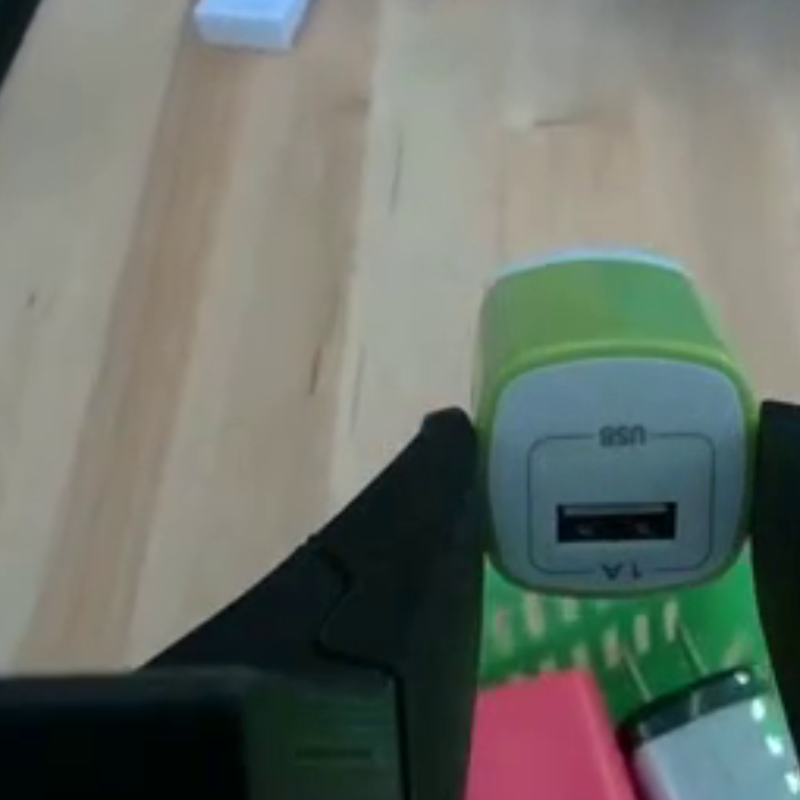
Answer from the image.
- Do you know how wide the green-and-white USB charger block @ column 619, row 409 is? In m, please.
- The green-and-white USB charger block @ column 619, row 409: about 0.028 m.
